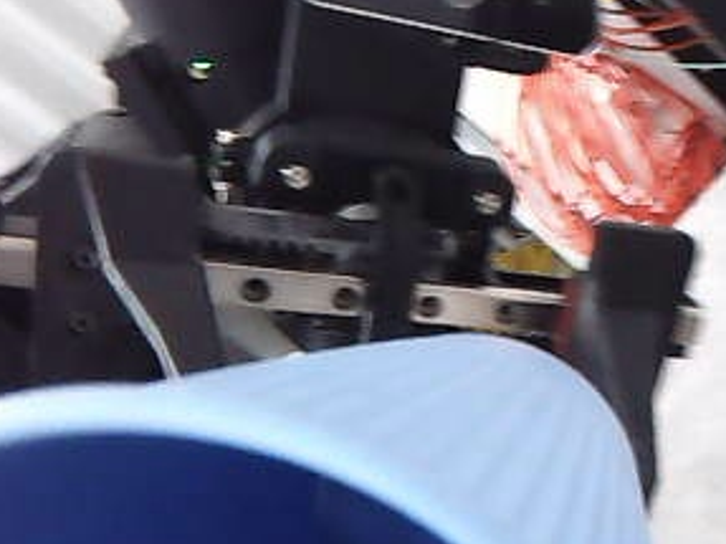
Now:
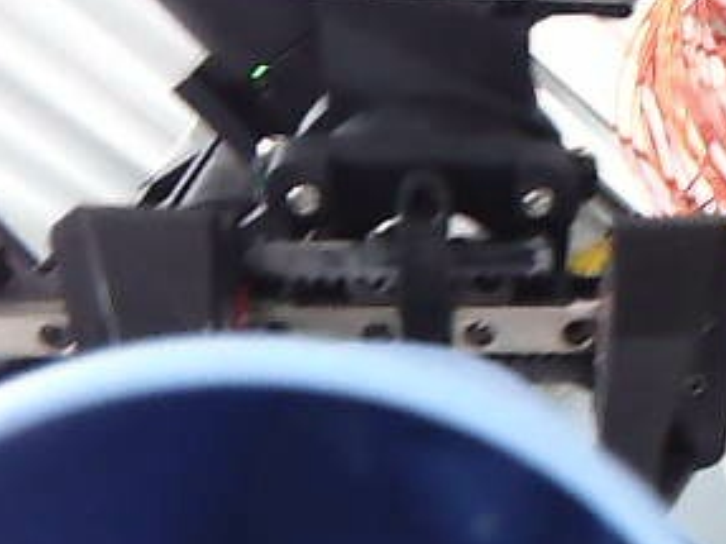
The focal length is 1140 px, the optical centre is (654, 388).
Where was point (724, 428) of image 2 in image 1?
moved
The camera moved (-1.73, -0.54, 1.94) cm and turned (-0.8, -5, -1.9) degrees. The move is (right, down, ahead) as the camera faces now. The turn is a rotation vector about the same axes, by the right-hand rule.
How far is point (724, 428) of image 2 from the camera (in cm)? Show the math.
Same point in image 1: it moved, so can't triangulate
Depth by eye ≈ 20.8 cm
